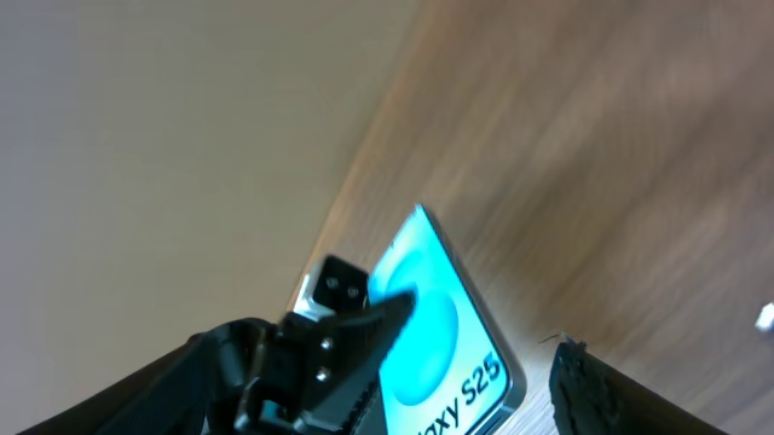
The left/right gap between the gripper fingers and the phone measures 2.6 cm to the right.
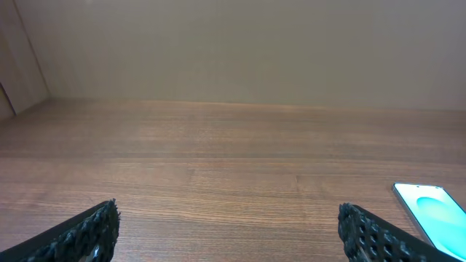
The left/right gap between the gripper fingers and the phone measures 26.8 cm to the right.
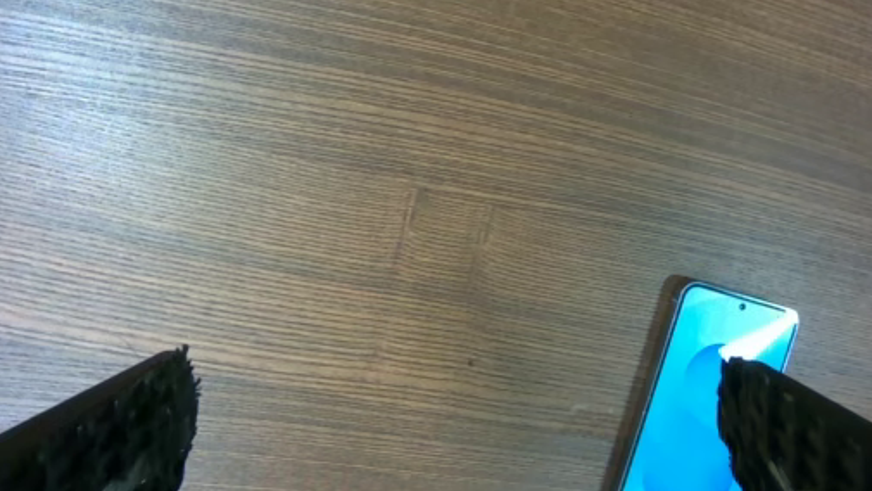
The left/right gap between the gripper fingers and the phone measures 13.4 cm to the right.
